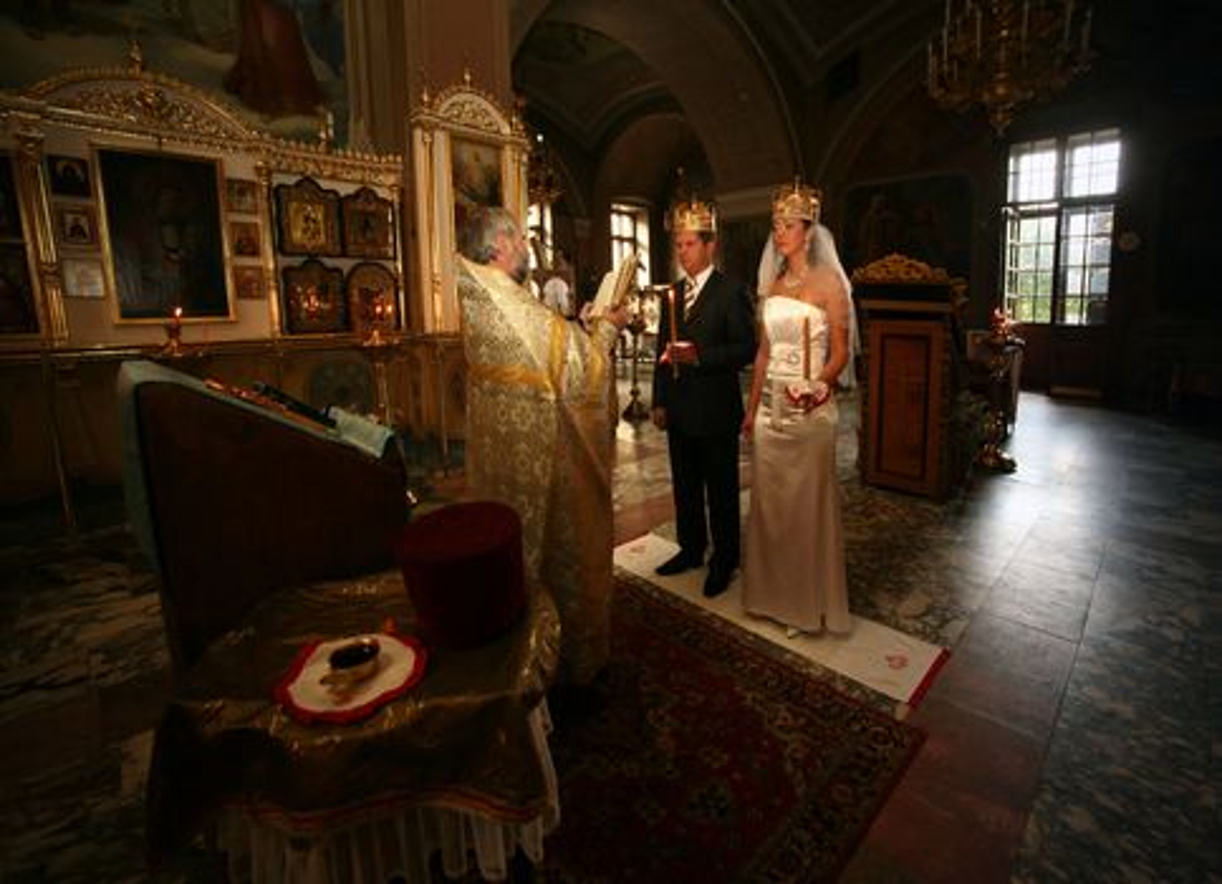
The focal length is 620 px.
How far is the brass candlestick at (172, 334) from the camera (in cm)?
476.6
